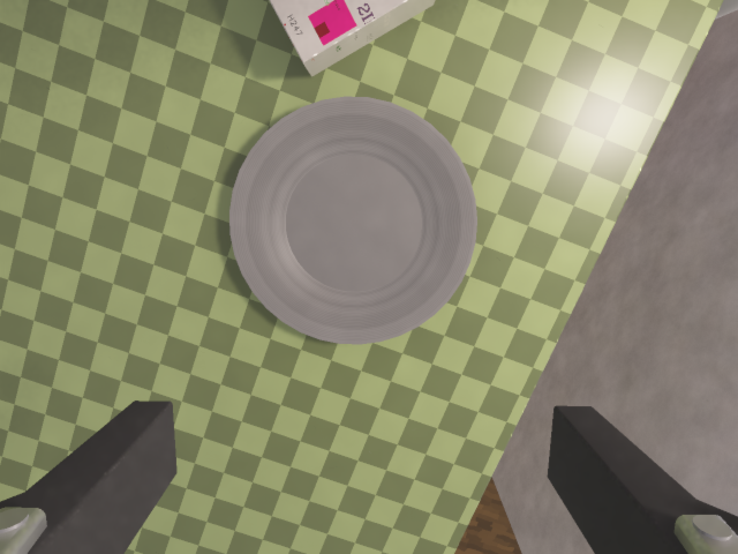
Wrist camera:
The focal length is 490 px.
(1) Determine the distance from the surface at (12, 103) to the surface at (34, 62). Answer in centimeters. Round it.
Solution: Approximately 4 centimeters
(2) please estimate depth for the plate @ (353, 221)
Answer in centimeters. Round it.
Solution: Approximately 41 centimeters
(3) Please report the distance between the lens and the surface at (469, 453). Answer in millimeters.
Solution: Approximately 468 millimeters
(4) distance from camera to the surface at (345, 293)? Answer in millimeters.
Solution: Approximately 428 millimeters
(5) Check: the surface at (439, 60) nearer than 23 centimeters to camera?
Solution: No
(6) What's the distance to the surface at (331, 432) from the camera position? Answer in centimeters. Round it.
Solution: Approximately 46 centimeters
